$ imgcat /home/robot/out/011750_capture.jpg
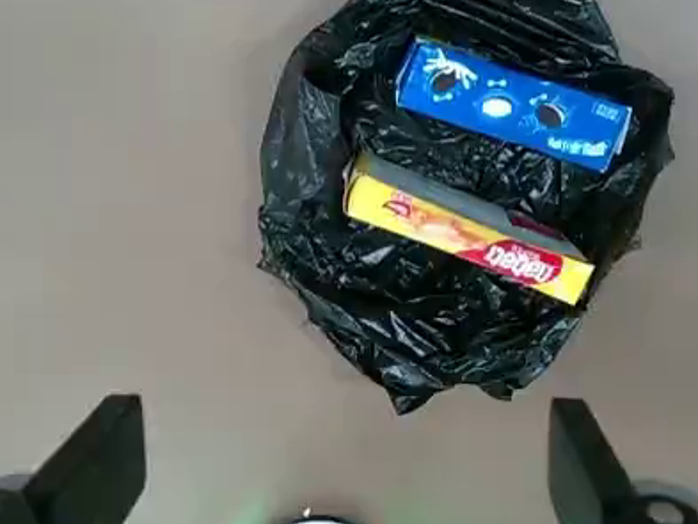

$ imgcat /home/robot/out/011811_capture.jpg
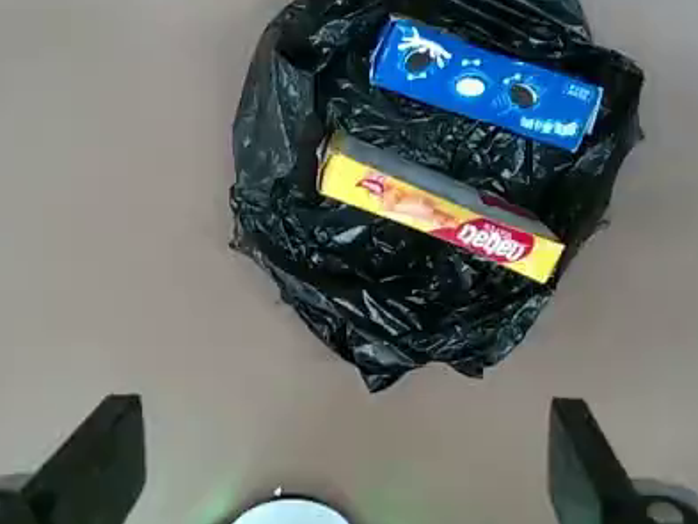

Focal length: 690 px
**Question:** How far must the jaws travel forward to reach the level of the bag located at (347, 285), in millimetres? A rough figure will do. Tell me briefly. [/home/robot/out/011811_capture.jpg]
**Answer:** Around 433 mm forward.

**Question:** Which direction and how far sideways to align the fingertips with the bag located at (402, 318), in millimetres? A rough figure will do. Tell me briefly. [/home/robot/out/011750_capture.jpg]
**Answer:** That's 14 mm to the right.

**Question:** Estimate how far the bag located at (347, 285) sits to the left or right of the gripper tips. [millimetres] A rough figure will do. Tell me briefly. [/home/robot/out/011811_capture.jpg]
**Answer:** For the bag located at (347, 285): 33 mm to the left.

